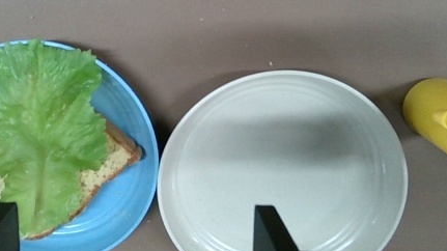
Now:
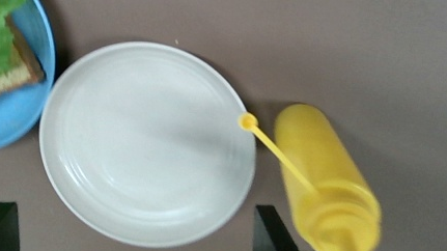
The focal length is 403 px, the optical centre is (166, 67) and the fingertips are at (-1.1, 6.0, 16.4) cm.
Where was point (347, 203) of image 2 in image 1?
out of view
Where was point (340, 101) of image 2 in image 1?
out of view
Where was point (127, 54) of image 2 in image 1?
[224, 96]
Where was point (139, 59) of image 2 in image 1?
[238, 96]
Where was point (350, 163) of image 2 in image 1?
out of view
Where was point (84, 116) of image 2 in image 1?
[199, 178]
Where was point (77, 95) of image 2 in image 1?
[186, 159]
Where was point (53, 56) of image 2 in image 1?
[150, 126]
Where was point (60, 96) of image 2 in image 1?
[170, 167]
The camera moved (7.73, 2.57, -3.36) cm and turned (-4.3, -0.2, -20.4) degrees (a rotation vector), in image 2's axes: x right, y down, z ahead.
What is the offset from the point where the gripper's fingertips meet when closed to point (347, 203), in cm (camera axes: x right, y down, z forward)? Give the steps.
Same point in image 1: out of view, so can't triangulate
Depth by eye: about 21.5 cm
Right of the camera: about 9.8 cm
Down from the camera: about 7.3 cm
Offset = (right, down, depth) - fingertips = (9.8, 7.3, 21.5) - (-1.1, 6.0, 16.4) = (10.9, 1.3, 5.1) cm
Between the fingers? no
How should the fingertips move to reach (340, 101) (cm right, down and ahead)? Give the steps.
Same point in image 1: out of view, so can't triangulate
Depth by eye: about 35.1 cm
Right of the camera: about 15.3 cm
Down from the camera: about 2.9 cm
Offset = (right, down, depth) - fingertips = (15.3, 2.9, 35.1) - (-1.1, 6.0, 16.4) = (16.4, -3.1, 18.7) cm
Between the fingers? no
